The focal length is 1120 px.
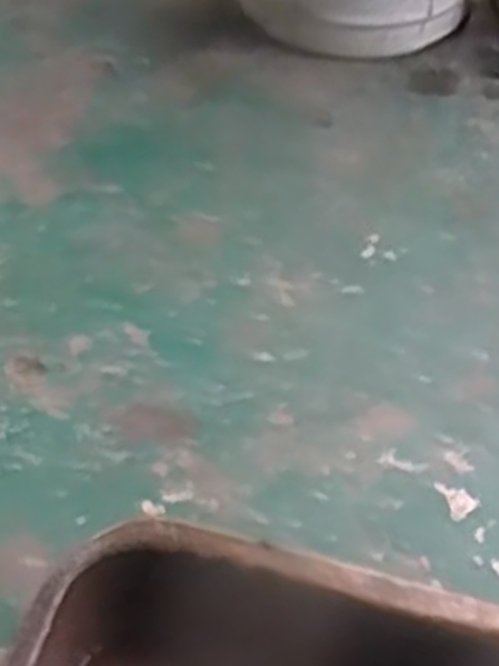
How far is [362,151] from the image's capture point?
3.396 feet

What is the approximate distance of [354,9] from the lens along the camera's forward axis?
1075 millimetres

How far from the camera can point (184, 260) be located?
939mm

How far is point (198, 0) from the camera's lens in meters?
1.153

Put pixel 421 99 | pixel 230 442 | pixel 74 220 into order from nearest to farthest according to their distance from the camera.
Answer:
pixel 230 442, pixel 74 220, pixel 421 99

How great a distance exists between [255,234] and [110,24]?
312 mm

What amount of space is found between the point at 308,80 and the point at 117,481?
49.2 cm

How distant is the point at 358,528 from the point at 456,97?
0.500m

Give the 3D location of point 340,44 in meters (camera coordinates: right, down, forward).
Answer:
(0.090, -0.282, 1.110)

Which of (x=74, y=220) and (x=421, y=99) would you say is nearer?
(x=74, y=220)

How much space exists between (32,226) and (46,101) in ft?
0.513

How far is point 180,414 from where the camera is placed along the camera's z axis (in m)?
0.840

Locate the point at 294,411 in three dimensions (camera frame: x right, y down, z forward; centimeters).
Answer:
(3.4, 6.0, 84.4)

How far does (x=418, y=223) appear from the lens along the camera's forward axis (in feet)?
3.193

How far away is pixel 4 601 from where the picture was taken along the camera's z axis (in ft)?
2.421

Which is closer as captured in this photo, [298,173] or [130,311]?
[130,311]

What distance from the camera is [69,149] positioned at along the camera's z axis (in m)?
1.017

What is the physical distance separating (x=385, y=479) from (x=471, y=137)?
0.397 m

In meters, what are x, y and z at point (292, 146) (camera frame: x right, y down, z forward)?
(0.041, -0.171, 1.039)

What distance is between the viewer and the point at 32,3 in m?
1.163

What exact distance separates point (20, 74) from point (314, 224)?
329 millimetres

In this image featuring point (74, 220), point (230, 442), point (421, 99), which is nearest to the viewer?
point (230, 442)
